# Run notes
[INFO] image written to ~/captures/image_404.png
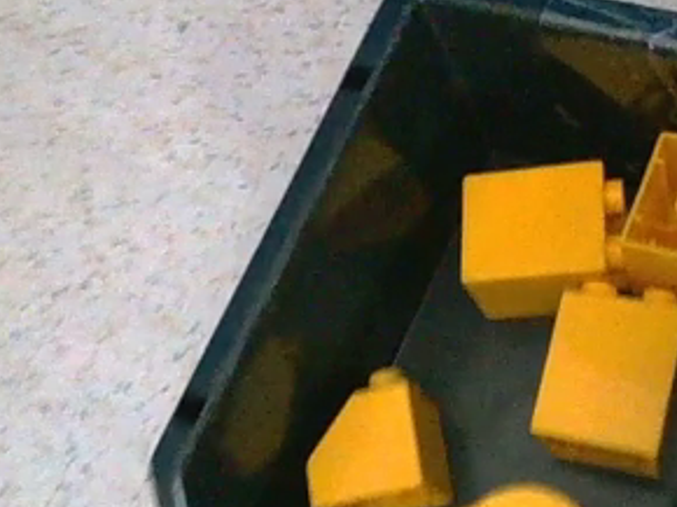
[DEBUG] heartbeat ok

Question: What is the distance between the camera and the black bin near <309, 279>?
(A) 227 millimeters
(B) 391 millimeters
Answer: A

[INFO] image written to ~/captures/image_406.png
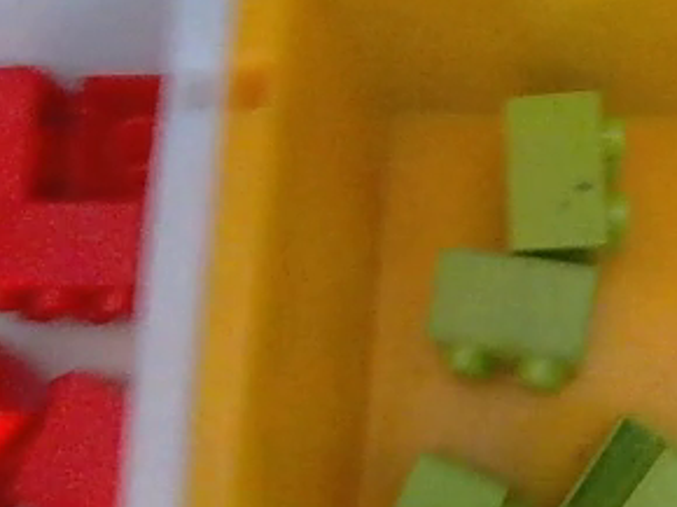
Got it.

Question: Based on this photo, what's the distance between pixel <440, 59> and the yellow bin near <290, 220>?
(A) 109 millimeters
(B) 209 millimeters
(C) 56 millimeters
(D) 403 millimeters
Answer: C

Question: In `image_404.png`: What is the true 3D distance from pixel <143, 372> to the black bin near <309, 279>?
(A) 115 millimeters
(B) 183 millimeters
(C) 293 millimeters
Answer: A

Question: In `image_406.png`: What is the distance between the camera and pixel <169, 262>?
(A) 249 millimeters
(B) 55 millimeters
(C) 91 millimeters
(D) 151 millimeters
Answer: D

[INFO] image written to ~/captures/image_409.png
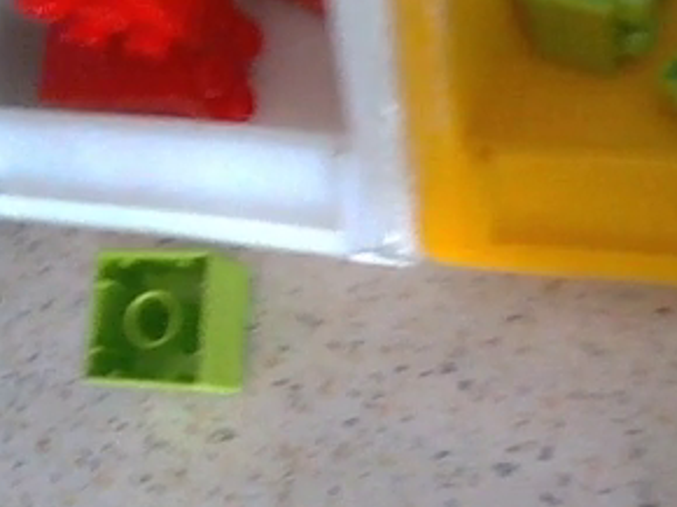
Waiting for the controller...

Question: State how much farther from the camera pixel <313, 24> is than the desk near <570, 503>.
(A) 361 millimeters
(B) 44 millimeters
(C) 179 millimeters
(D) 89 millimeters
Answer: B

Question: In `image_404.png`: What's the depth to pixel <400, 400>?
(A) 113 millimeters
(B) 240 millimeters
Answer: B

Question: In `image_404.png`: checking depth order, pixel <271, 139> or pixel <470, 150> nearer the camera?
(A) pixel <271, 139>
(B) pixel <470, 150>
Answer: B

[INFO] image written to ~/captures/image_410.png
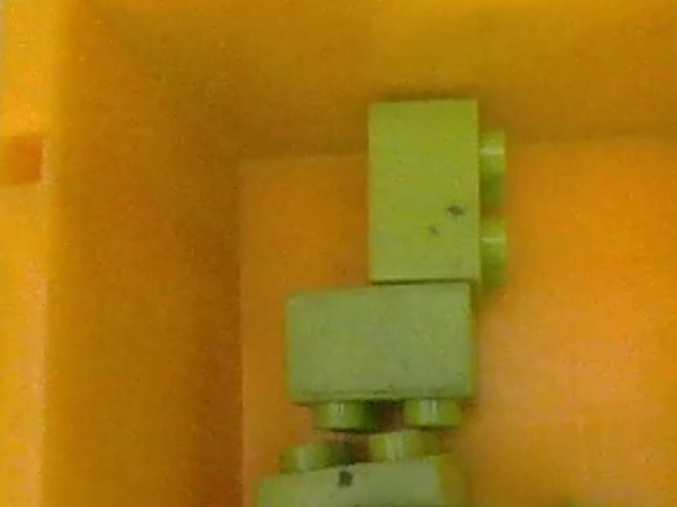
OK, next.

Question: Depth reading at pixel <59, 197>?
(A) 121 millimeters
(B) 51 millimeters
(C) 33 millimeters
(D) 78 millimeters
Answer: A

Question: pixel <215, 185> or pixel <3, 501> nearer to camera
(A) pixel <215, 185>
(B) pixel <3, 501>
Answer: B

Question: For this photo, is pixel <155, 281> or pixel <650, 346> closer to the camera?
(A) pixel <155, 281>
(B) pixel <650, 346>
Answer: A

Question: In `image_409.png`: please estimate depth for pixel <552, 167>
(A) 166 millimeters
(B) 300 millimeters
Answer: A

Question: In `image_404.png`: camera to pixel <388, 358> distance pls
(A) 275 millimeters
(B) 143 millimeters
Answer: A

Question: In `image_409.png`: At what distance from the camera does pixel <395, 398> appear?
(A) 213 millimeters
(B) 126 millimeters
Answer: A

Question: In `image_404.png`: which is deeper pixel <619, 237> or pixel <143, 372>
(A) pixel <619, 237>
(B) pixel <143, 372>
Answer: B

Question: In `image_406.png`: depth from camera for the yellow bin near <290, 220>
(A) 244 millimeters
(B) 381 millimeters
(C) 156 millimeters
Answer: C

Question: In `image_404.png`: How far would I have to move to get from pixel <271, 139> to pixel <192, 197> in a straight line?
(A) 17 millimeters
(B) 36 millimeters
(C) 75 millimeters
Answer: B

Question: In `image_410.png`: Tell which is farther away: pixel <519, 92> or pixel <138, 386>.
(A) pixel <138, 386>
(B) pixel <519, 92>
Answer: B

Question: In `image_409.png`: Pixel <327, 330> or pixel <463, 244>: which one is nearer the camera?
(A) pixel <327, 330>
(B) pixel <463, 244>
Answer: B

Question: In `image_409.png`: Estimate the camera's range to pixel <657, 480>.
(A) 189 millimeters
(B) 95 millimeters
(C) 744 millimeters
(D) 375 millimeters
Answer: A

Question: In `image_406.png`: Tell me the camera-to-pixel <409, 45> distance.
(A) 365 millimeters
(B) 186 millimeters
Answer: B

